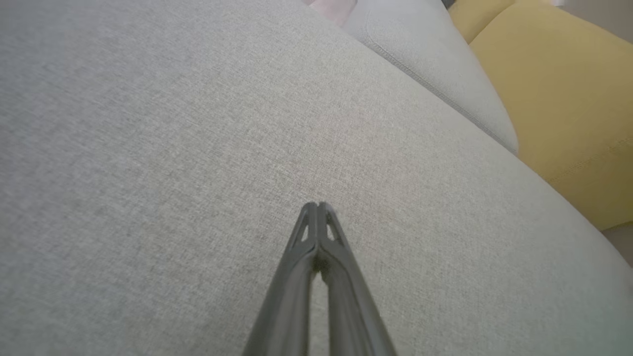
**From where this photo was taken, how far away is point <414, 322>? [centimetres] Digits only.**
14.5

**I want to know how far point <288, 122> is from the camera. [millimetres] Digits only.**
177

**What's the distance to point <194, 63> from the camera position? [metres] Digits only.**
0.170

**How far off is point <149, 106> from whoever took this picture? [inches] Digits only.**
5.4

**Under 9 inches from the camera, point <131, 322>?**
yes

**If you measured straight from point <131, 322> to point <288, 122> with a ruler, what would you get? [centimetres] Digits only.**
14.3

